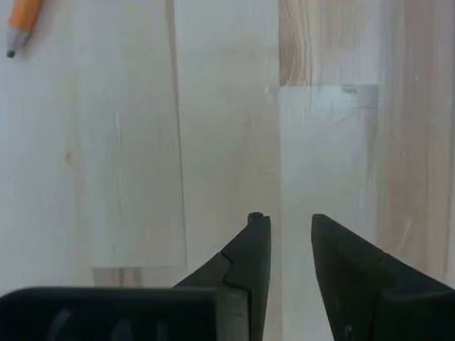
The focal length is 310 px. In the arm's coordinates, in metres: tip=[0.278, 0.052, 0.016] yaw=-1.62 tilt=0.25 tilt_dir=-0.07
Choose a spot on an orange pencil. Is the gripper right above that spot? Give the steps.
Orange pencil: at (20, 24)
Spot straight below the gripper: (286, 206)
Error right in the picture ≈ -0.110 m
Error up in the picture ≈ 0.076 m
Picture right, in the arm's axes = (cos(yaw), sin(yaw)) = (cos(-1.62), sin(-1.62)) = (-0.049, -0.999)
Picture up, in the arm's axes = (-sin(yaw), cos(yaw)) = (0.999, -0.049)
Move = error right × picture right + error up × picture up = -0.110 × (-0.049, -0.999) + 0.076 × (0.999, -0.049) = (0.081, 0.106) m
Goal = tip + move = (0.278, 0.052) + (0.081, 0.106) = (0.359, 0.158) m
Distance to move = √(0.081² + 0.106²) = 0.133 m
Lined up (within 0.02 m)? 0.133 ≥ 0.02, so no
